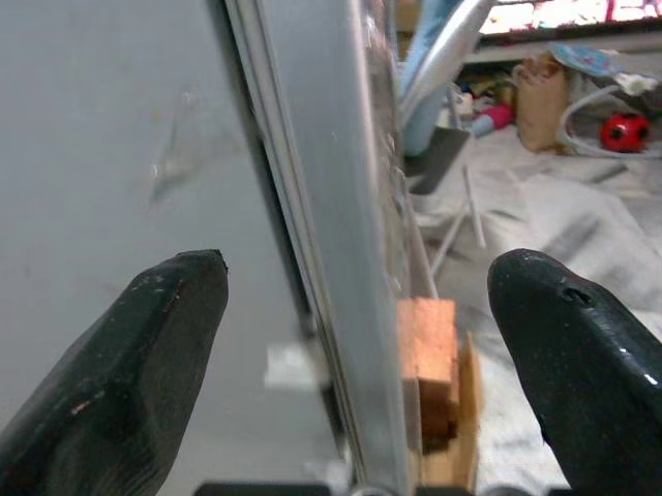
- Estimate the distance from the camera to the spot at pixel (482, 365). Measure in centimeters.
= 99.0
- From where the camera stands, is the spot at pixel (199, 377) or the spot at pixel (633, 275) closer?
= spot at pixel (199, 377)
- How much more distant from the viewpoint is the spot at pixel (473, 376) than the spot at pixel (57, 366)? Measure in centimeters.
= 89.6
- What distance is the spot at pixel (606, 323) from the camera at? Measure in centimeters.
= 6.5
- Depth of the spot at pixel (253, 31) from the viewer? Measure in centimeters.
= 14.9
